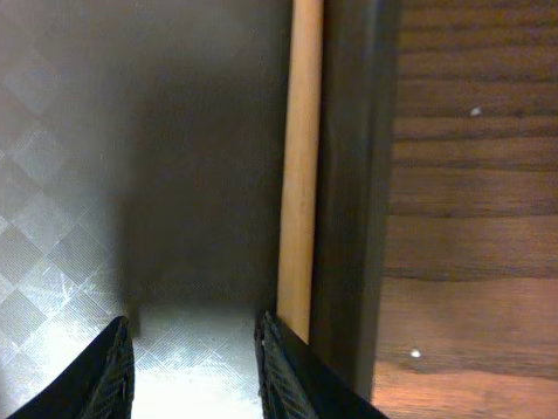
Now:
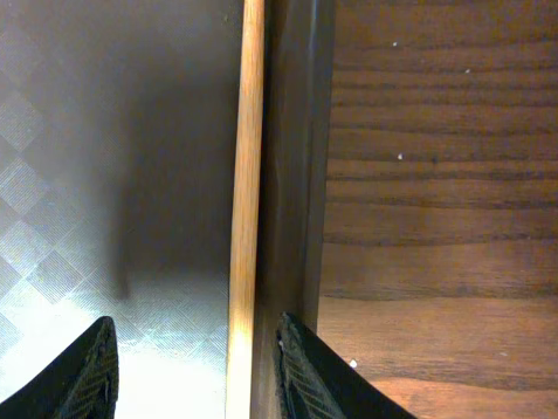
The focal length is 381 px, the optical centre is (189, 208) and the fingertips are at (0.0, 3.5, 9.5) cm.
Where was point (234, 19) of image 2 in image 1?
out of view
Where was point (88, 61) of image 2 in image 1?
[110, 10]
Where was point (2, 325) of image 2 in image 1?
[24, 307]
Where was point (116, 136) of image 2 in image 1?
[143, 95]
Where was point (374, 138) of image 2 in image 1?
[445, 90]
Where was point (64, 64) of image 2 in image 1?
[86, 16]
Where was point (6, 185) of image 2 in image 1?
[24, 153]
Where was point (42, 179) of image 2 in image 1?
[62, 146]
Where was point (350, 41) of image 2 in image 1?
out of view
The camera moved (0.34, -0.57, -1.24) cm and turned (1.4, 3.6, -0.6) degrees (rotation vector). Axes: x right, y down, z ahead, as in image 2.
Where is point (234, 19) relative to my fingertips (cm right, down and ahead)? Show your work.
Same point in image 1: out of view, so can't triangulate
Depth by eye ≈ 10.3 cm
Right of the camera = (x - centre x) * depth / focal length = (234 - 189) * 10.3 / 381 = 1.2 cm
Down from the camera = (y - centre y) * depth / focal length = (19 - 208) * 10.3 / 381 = -5.1 cm
From the fingertips = (right, down, depth) - fingertips = (1.2, -5.1, 10.3) - (0.0, 3.5, 9.5) = (1.2, -8.6, 0.8) cm
Between the fingers? no
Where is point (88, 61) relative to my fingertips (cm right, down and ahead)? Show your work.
Same point in image 1: (110, 10)
Lens distortion: small
With the camera's turn undone = (110, 10) rotated by (-1.4, -3.6, 0.6) degrees = (88, 18)
Parallax in y = 18 - 61 = -43 px
Pixels from centre = 18 - 208 = -190 px
Depth = (focal length * move down - pixels from centre * move ahead) / parallax = (381 * (-0.57) - (-190) * (-1.24)) / (-43) = (-217.17 - 235.6) / (-43) = -452.77 / (-43) = 10.5 cm
Right of the camera = (x - centre x) * depth / focal length = (88 - 189) * 10.5 / 381 = -2.8 cm
Down from the camera = (y - centre y) * depth / focal length = (61 - 208) * 10.5 / 381 = -4.1 cm
From the fingertips = (right, down, depth) - fingertips = (-2.8, -4.1, 10.5) - (0.0, 3.5, 9.5) = (-2.8, -7.6, 1.0) cm
Between the fingers? no
